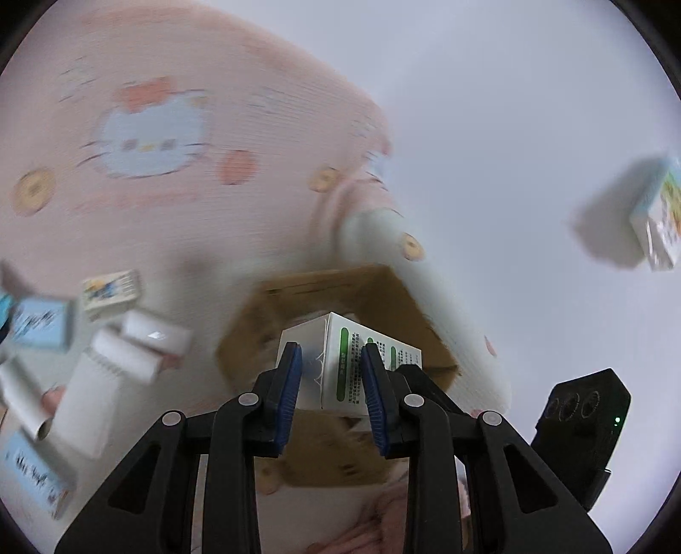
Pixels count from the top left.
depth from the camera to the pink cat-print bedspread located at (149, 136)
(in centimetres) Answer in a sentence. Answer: The pink cat-print bedspread located at (149, 136) appears at a camera distance of 23.0 centimeters.
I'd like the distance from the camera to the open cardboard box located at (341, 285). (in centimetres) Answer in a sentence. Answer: In camera coordinates, the open cardboard box located at (341, 285) has a depth of 42.6 centimeters.
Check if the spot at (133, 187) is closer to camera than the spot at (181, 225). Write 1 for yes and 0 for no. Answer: 1
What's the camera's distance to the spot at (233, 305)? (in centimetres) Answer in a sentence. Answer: As far as I can tell, the spot at (233, 305) is 45.2 centimeters from the camera.
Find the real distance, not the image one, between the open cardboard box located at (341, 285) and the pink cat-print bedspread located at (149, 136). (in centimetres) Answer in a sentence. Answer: Taking depth into account, the open cardboard box located at (341, 285) and the pink cat-print bedspread located at (149, 136) are 36.9 centimeters apart.
